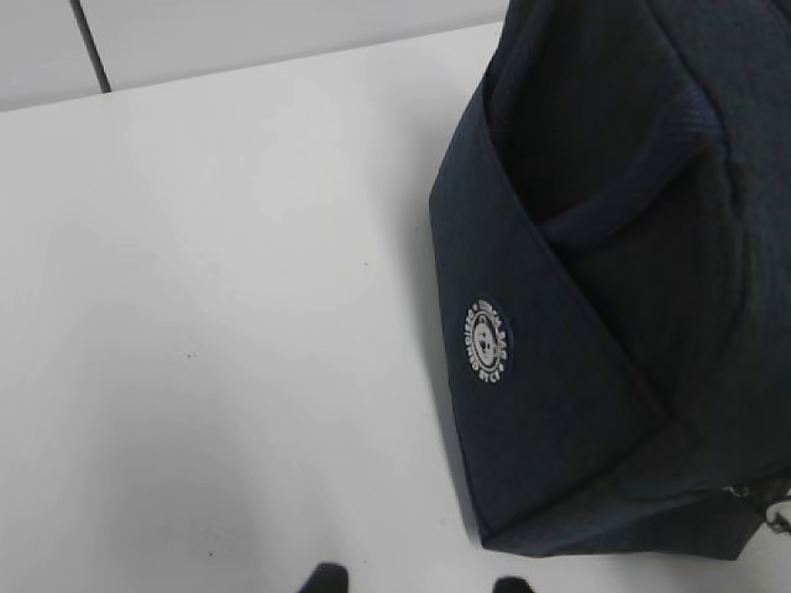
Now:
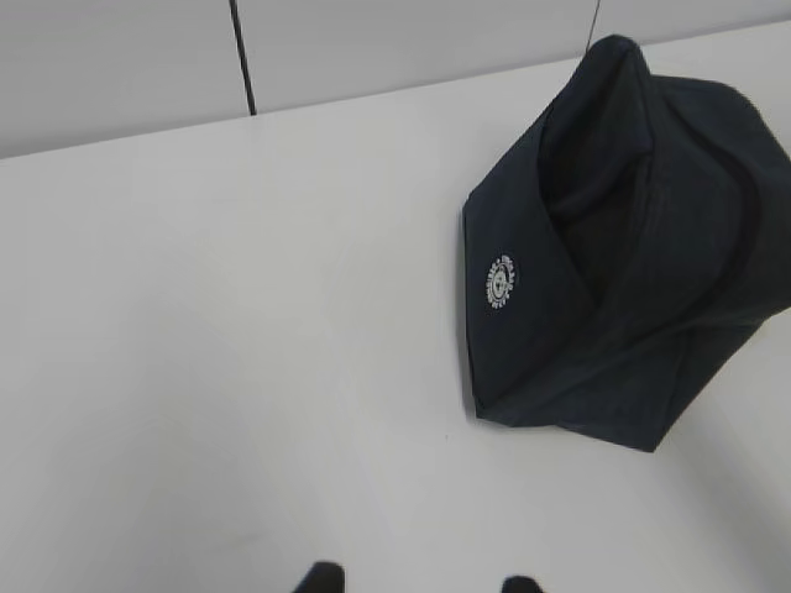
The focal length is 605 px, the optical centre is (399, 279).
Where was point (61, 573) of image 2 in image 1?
out of view
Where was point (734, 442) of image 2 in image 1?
out of view
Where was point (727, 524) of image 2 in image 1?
out of view
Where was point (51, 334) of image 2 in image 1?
out of view
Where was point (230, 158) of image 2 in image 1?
out of view
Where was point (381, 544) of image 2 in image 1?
out of view
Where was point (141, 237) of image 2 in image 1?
out of view
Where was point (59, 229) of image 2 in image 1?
out of view
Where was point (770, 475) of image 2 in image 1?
out of view
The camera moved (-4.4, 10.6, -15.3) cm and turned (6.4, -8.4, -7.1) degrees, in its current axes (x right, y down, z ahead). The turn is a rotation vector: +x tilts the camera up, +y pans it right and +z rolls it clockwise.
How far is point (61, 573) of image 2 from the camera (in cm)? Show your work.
In image 1: out of view, so can't triangulate
Depth ≈ 33.0 cm
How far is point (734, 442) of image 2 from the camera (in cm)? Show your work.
In image 1: out of view, so can't triangulate
Depth ≈ 38.0 cm
